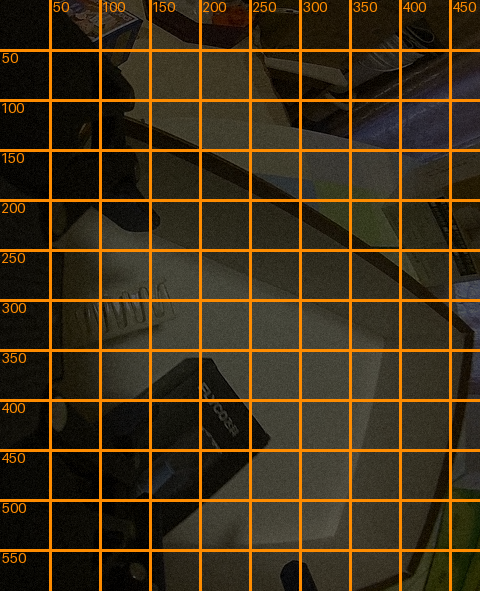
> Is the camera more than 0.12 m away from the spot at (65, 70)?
No
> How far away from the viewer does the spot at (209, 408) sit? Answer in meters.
About 0.207 m
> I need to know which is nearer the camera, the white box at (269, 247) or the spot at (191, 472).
The spot at (191, 472)
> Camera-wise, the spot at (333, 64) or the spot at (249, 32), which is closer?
The spot at (249, 32)
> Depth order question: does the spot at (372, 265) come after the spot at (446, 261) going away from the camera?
No
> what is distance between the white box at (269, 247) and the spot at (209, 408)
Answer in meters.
About 0.115 m
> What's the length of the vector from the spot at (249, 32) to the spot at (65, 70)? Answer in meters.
About 0.944 m
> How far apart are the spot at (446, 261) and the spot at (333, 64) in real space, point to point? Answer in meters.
About 0.982 m
